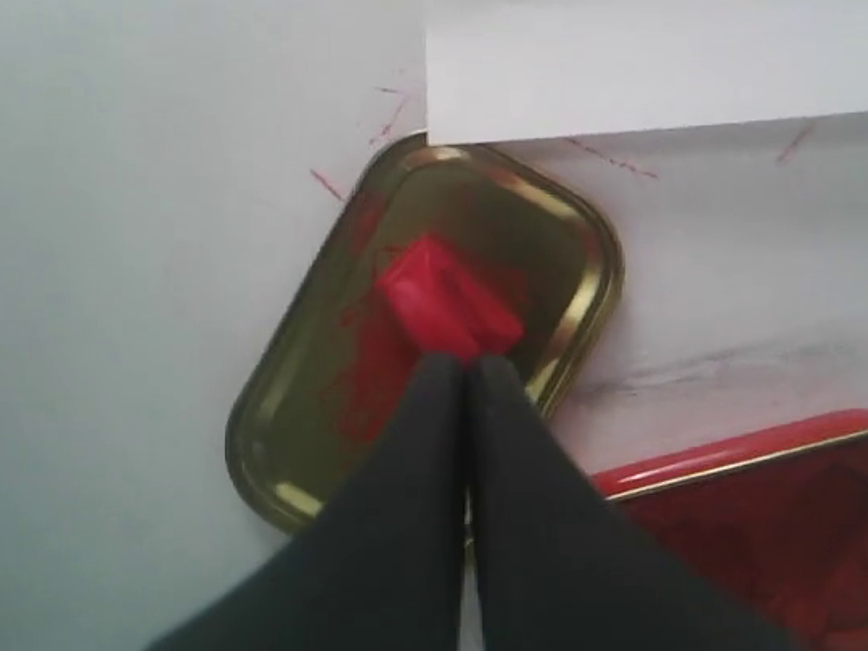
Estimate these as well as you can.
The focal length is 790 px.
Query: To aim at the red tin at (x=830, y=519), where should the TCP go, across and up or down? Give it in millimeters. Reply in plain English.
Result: To aim the arm at the red tin at (x=830, y=519), jog it 107 millimetres right and 85 millimetres down.
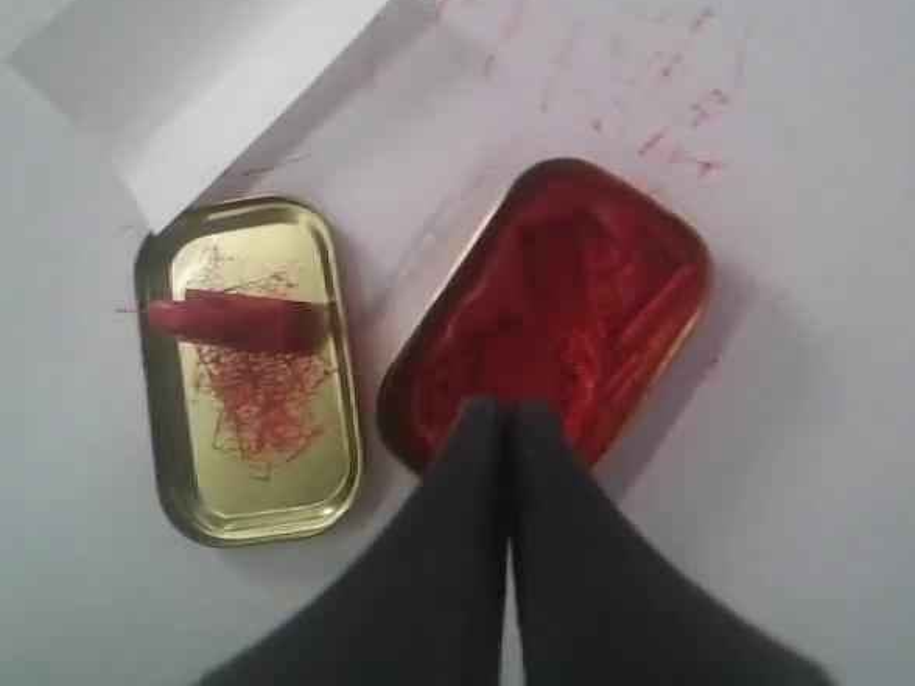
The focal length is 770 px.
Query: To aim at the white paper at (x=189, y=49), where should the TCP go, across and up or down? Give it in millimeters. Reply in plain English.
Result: To aim the arm at the white paper at (x=189, y=49), jog it 132 millimetres left and 49 millimetres up.
